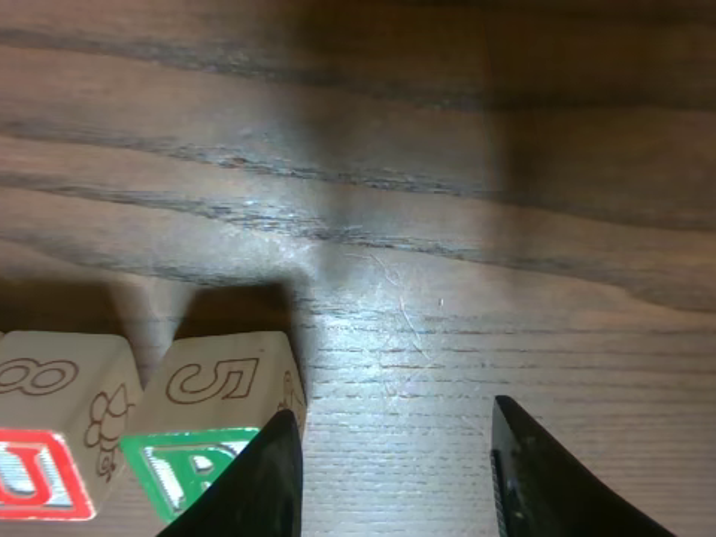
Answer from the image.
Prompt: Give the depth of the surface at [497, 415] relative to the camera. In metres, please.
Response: Close to 0.088 m.

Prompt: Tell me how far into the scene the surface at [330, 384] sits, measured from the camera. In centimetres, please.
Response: Depth: 12.9 cm.

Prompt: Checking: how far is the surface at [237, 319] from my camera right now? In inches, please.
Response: It's about 4.7 in away.

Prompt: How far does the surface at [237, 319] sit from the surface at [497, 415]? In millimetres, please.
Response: That's roughly 64 mm.

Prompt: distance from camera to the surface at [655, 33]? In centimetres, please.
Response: Roughly 8.3 cm.

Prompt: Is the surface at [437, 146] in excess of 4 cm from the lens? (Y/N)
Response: Y

